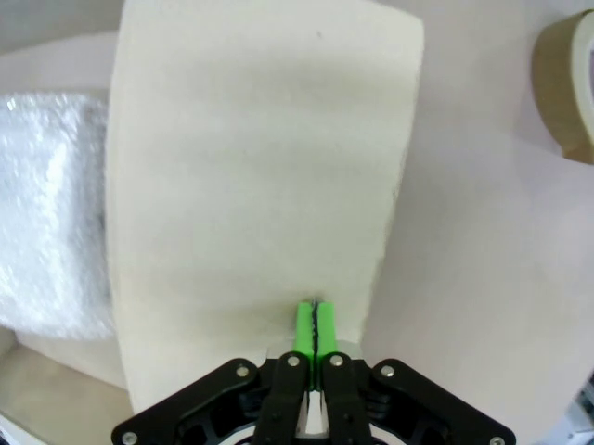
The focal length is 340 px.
Q: Roughly how far is the surface at (45, 349) from the surface at (447, 63) in the actual scene, in m? Number only.
A: 0.478
Q: depth of the surface at (447, 63)
Answer in m. Number only.
A: 0.183
Q: Which is the closer of the two, the surface at (200, 56) or the surface at (45, 349)?
A: surface at (200, 56)
Q: distance camera the surface at (202, 28)
Answer in m. Number only.
A: 0.097
Q: closer one? the surface at (559, 407) / the surface at (257, 224)
A: surface at (257, 224)
Q: How far off is the surface at (388, 147) from whoever took this picture, in m? Number only.
A: 0.117
